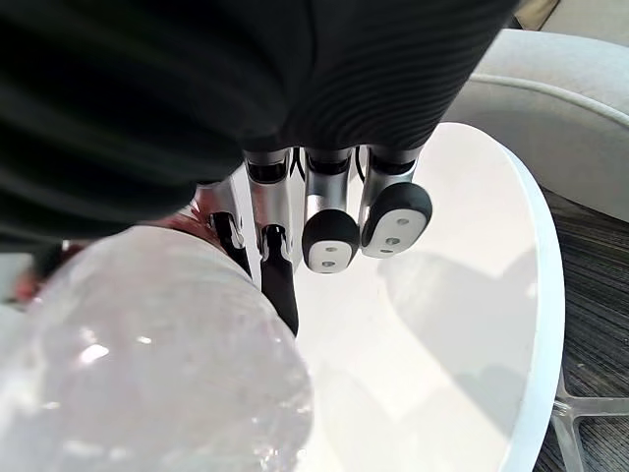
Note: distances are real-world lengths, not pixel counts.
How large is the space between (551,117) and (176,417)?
0.37 metres

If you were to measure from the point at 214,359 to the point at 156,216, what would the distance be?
41 millimetres

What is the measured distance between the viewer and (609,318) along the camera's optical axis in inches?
22.03

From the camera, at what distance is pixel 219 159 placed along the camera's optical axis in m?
0.06

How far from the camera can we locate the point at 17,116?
4.3 centimetres

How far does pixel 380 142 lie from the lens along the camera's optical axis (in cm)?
7.2

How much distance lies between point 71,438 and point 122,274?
0.05m

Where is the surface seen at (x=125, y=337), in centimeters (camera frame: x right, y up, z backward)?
(-4.7, -2.4, -7.8)

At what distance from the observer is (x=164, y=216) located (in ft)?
0.25

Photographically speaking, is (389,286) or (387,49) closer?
(387,49)

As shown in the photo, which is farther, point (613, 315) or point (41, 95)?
point (613, 315)

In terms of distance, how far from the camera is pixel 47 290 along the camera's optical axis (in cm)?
8.2

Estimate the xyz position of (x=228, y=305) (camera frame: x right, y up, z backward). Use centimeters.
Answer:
(-2.4, -1.8, -9.4)

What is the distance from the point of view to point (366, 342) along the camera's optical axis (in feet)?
0.96

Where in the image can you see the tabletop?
(462, 285)

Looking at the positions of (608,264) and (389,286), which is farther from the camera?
(608,264)

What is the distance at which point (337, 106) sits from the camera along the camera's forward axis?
0.177 ft

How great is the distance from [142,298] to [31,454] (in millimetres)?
59
